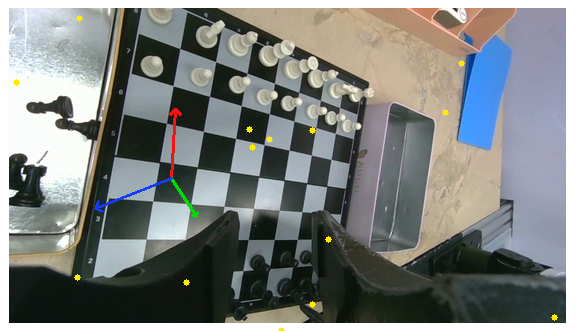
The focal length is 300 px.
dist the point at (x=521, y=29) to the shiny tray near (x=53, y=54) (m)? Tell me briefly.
Just about 0.880 m.
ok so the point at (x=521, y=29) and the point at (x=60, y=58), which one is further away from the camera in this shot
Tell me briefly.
I think the point at (x=521, y=29).
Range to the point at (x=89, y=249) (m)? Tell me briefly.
Its depth is about 0.221 m.
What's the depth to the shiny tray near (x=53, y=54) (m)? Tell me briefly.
It's 0.210 m away.
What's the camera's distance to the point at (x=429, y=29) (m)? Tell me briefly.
Around 0.433 m.
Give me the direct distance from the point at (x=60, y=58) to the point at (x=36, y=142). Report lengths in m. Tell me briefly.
roughly 0.062 m
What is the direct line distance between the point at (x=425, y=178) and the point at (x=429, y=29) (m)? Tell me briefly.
About 0.220 m, straight-line.
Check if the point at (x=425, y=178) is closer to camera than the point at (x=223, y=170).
No
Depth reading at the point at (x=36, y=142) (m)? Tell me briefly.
Around 0.209 m.
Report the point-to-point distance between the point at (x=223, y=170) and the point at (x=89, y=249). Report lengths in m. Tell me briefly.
Best guess: 0.119 m.
